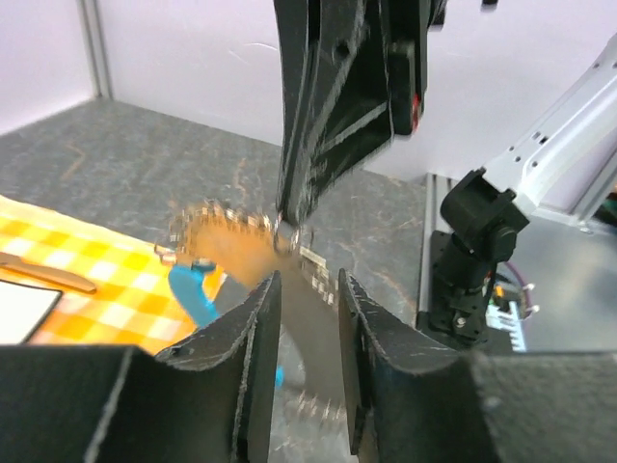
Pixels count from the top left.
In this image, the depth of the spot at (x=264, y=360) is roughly 11 cm.
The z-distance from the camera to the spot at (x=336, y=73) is 17 cm.
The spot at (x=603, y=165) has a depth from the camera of 66 cm.
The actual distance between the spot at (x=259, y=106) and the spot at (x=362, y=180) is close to 26 cm.
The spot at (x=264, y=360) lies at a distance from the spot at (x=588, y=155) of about 77 cm.
